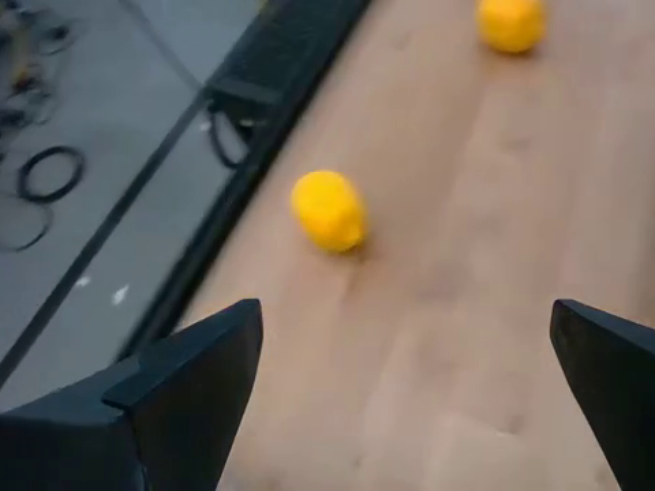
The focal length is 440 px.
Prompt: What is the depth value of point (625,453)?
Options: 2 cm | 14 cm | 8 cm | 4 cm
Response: 8 cm

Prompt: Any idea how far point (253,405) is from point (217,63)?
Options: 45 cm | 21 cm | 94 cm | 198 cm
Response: 198 cm

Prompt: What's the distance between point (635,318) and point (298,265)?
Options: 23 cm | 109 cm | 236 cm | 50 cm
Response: 23 cm

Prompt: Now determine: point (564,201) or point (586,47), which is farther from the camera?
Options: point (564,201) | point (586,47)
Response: point (586,47)

